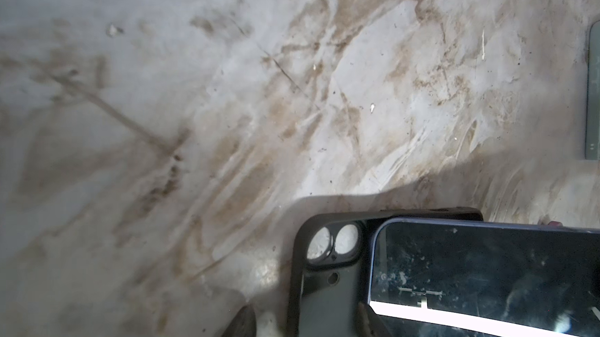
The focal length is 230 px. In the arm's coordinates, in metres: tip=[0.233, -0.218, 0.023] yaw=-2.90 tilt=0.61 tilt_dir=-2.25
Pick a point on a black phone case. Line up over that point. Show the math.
Black phone case: pixel (327, 284)
Spot straight below the gripper: (295, 309)
Offset right in the image ~ 0.019 m
Offset up in the image ~ 0.005 m
Image right, in the arm's axes = (cos(yaw), sin(yaw)) = (cos(-2.90), sin(-2.90)) = (-0.971, -0.239)
Image up, in the arm's axes = (-sin(yaw), cos(yaw)) = (0.239, -0.971)
Move = offset right * image right + offset up * image up = 0.019 * (-0.971, -0.239) + 0.005 * (0.239, -0.971) = (-0.017, -0.009) m
Target = tip + move = (0.233, -0.218) + (-0.017, -0.009) = (0.216, -0.227) m
Distance to move = sqrt((-0.017)**2 + (-0.009)**2) = 0.019 m
Lined up already (within 0.02 m)? 0.019 < 0.02, so yes
